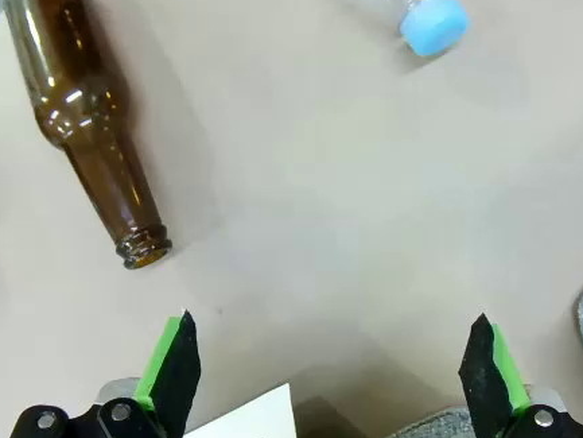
How far does the point at (501, 2) lie from the point of view of this shot? Answer in a sentence.
The point at (501, 2) has a depth from the camera of 23.5 centimetres.

How far does the camera sit from the point at (166, 247)? Answer in a sentence.
The point at (166, 247) appears at a camera distance of 23.1 centimetres.

Where along the depth axis is the point at (265, 369), counting from the camera? Answer in a sentence.
From the viewpoint of this photo, the point at (265, 369) is 24.2 centimetres away.

Seen from the camera, which is farther off, the point at (497, 317) or the point at (18, 93)? Answer in a sentence.
Between the point at (497, 317) and the point at (18, 93), the greater distance from the camera belongs to the point at (18, 93).

